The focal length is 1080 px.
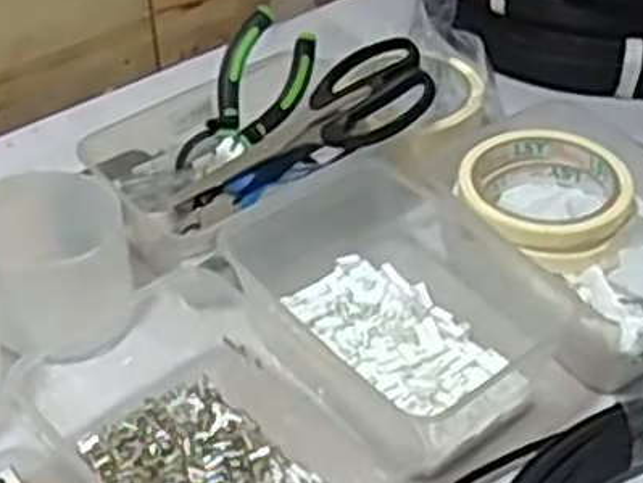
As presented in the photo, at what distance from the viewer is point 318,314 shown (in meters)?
0.604

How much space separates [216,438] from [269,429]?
3.2 centimetres

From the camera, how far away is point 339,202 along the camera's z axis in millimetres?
651

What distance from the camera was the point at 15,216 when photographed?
620 millimetres

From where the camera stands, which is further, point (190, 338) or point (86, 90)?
point (86, 90)

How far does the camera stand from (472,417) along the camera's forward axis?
21.41 inches

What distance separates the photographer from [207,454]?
1.760 feet

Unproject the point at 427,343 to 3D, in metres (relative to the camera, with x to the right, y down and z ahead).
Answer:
(0.059, 0.056, 0.590)

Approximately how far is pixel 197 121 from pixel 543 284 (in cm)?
24.8

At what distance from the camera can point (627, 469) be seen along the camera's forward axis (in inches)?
20.77

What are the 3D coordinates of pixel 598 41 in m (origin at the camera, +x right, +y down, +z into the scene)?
(0.197, -0.142, 0.764)

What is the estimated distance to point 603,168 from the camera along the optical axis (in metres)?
0.627

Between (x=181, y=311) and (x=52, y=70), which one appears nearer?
(x=181, y=311)

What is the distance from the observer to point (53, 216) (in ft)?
2.076

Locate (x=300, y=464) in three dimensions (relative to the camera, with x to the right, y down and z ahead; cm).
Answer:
(-1.1, 11.3, 54.2)

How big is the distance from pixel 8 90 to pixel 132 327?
1.181 feet

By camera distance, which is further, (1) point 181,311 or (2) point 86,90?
(2) point 86,90

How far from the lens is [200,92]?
2.241 ft

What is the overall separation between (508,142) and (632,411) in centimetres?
18.5

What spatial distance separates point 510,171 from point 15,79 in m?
0.451

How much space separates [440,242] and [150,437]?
22.0 cm
